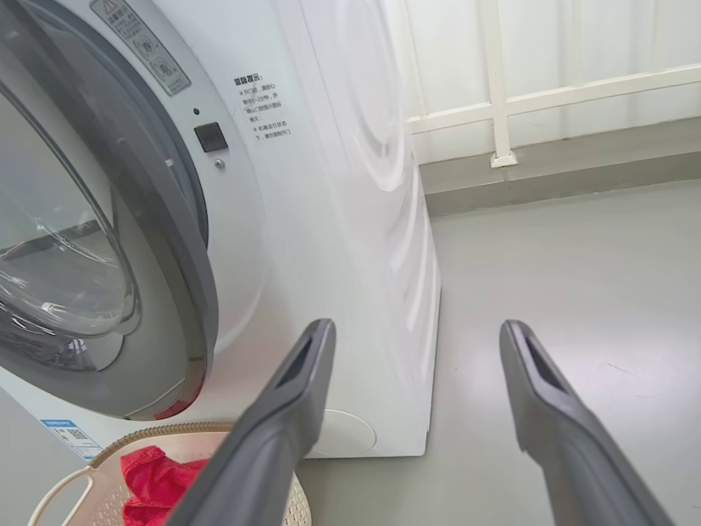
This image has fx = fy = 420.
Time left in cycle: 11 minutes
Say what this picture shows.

A gripper reaches toward a white washing machine with its door open, with a basket holding red fabric below it.

How do point column 570, row 420 and point column 289, row 236 compare, which is closer to the camera?

point column 570, row 420

Which is at a greater distance from the camera, the small dark square at column 210, row 137 or point column 373, row 375?

point column 373, row 375

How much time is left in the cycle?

There are 11 minutes left in the cycle.

Which of point column 511, row 519 or the slanted warning sticker at column 141, row 39 is the shorter distance from the camera?

the slanted warning sticker at column 141, row 39

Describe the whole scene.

A white front-loading machine stands with its round door open on a smooth grey floor, and a light-coloured basket with red cloth sits beneath the door. A white railing runs along a low ledge in the background. Two grey gripper fingers extend into view from the bottom.

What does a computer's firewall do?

Blocks unwanted network traffic

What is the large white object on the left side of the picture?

A front-loading washing machine

Need depth of point column 356, row 49 from the camera.

48.4 centimetres

